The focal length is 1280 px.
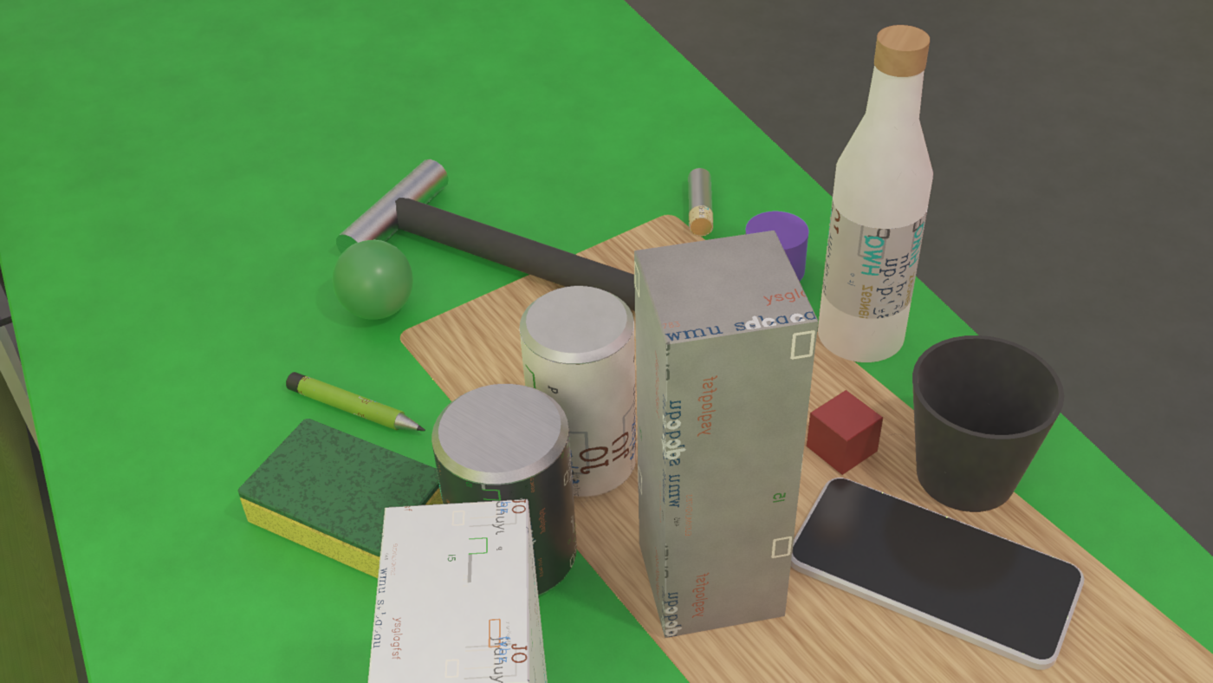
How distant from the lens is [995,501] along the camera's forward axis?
769 mm

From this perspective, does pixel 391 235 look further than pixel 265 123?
No

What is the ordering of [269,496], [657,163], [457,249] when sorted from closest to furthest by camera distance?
[269,496]
[457,249]
[657,163]

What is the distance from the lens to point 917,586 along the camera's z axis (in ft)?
2.384

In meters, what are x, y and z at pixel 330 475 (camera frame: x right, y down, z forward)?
(-0.167, 0.081, 0.773)

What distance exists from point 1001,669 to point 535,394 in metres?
0.294

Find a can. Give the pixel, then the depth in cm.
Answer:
[587,379], 72.0 cm

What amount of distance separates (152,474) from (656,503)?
35.1 centimetres

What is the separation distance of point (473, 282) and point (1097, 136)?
5.409ft

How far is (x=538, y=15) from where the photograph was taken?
1248 mm

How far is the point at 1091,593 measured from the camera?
0.730 meters

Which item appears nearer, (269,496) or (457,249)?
(269,496)

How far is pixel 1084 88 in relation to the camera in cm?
236.4

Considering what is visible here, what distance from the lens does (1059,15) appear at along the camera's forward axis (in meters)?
2.568

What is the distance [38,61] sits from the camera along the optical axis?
47.61 inches

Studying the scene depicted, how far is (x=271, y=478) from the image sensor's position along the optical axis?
2.535ft

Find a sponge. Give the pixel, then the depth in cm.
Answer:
(335,492), 76.3 cm

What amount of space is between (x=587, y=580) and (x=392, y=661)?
234mm

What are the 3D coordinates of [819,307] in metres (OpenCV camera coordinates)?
(0.153, -0.025, 0.919)
